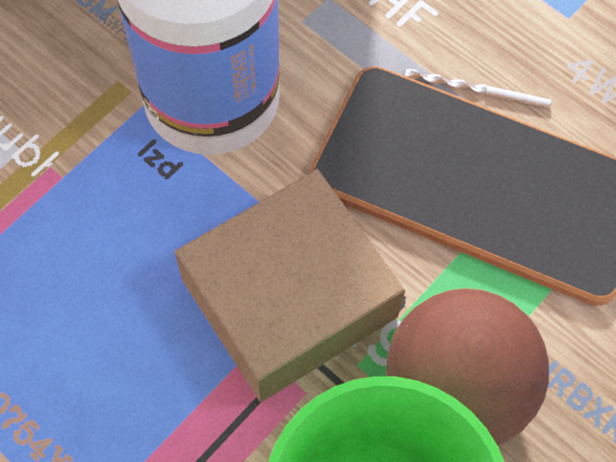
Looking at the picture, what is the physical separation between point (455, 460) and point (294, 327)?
0.262 ft

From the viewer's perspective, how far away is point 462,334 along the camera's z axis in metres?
0.391

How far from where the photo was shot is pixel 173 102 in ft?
1.472

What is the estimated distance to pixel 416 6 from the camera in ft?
1.707

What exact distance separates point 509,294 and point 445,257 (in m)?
0.032

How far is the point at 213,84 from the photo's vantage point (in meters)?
0.432

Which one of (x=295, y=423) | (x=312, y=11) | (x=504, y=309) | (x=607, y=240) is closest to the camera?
(x=295, y=423)

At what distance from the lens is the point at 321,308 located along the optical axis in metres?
0.422

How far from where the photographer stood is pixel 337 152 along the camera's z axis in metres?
0.479

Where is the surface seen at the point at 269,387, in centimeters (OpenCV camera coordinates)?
(-1.5, 6.2, 42.9)

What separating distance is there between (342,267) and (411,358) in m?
0.051

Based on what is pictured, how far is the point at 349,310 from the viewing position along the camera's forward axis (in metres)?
0.422

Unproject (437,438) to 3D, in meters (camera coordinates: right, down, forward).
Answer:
(0.046, 0.074, 0.387)

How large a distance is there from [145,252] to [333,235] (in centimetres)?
8.7

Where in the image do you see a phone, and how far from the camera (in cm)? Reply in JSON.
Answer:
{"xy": [475, 182], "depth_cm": 47.4}

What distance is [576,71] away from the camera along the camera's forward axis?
507 millimetres

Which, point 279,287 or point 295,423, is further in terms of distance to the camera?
point 279,287
